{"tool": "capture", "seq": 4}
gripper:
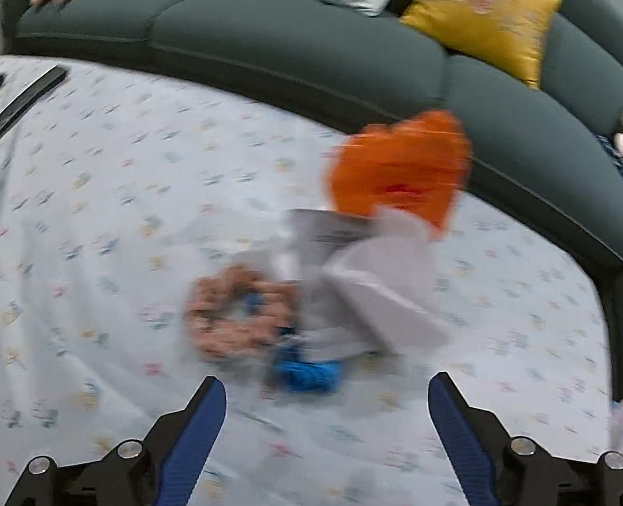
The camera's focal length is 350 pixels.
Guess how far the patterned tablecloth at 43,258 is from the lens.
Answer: roughly 21.8 centimetres
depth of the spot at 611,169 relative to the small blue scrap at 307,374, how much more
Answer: roughly 49.1 centimetres
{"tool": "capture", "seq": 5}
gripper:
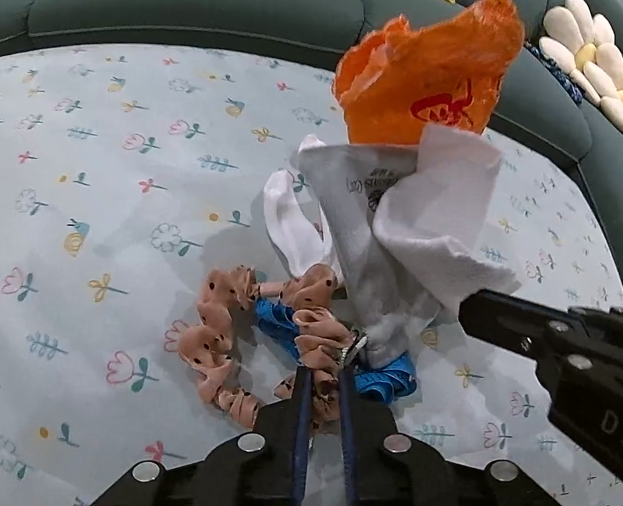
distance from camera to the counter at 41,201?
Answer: roughly 15.2 centimetres
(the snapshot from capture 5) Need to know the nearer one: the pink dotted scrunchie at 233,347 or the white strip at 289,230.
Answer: the pink dotted scrunchie
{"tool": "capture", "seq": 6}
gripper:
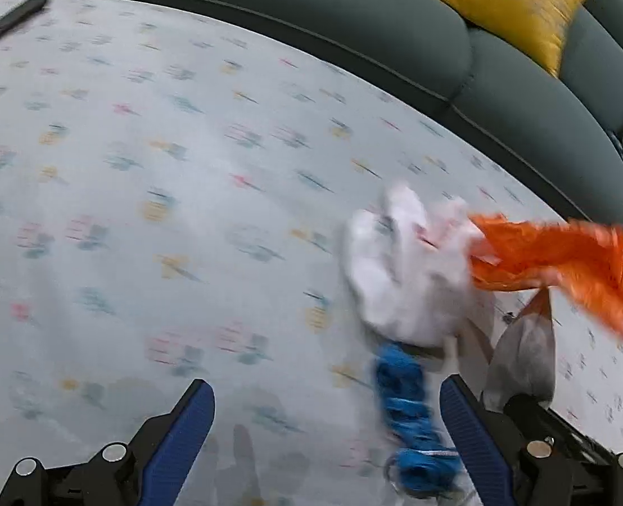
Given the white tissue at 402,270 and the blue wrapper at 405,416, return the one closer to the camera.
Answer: the blue wrapper
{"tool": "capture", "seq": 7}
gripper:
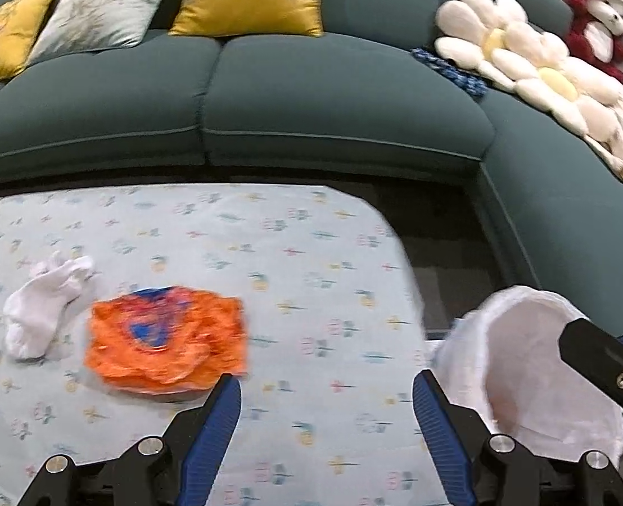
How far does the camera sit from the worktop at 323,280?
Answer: roughly 32.0 centimetres
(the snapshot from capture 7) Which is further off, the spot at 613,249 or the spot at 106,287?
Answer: the spot at 613,249
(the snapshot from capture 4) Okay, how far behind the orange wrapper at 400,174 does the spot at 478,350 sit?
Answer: roughly 5.5 centimetres
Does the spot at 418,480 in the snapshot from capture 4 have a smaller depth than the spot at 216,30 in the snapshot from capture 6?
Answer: yes
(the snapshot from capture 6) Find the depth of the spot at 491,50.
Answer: roughly 63.4 centimetres
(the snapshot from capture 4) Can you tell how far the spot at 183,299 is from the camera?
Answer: roughly 23.1 centimetres
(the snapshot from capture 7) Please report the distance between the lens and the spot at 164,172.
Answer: roughly 81.2 centimetres
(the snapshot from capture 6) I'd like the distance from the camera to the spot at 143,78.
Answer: roughly 20.2 centimetres
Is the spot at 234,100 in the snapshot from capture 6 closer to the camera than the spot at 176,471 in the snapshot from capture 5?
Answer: no
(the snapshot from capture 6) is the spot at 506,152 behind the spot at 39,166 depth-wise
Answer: yes
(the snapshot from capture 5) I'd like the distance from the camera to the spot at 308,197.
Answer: roughly 20.2 centimetres
